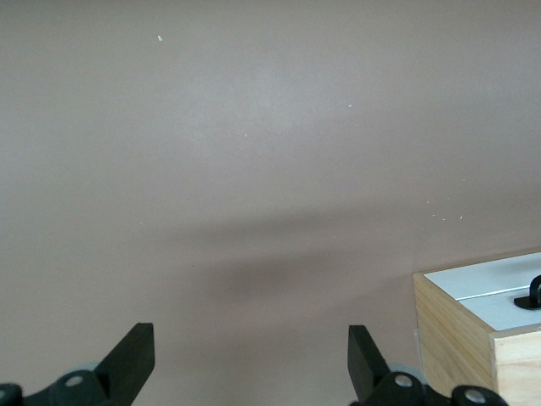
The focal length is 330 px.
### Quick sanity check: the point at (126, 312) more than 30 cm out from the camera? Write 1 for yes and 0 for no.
1

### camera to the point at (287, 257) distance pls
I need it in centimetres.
55.7 cm

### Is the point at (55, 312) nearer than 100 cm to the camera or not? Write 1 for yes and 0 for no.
1

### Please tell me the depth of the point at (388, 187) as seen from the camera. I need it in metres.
0.540 m

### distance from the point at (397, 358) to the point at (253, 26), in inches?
24.0 in

